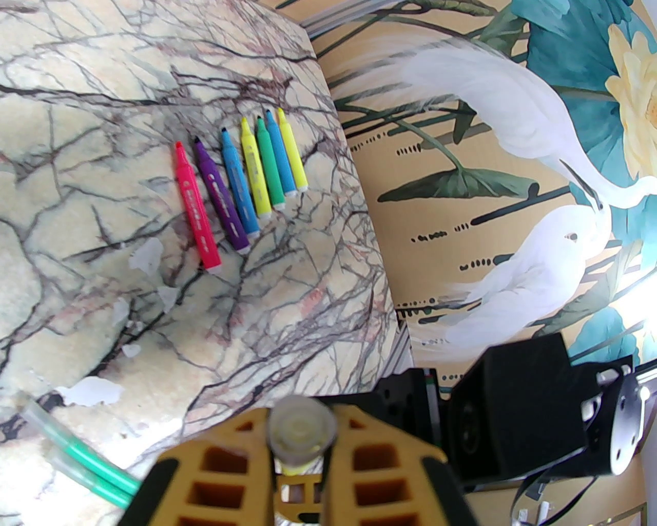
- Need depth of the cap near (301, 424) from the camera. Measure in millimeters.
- About 70 mm.
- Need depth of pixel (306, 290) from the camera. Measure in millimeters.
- About 434 mm.
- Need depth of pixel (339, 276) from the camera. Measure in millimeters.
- About 520 mm.
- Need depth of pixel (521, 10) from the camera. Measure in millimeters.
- About 445 mm.
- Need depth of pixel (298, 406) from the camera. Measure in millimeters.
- About 72 mm.
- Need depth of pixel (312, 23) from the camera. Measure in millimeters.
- About 641 mm.
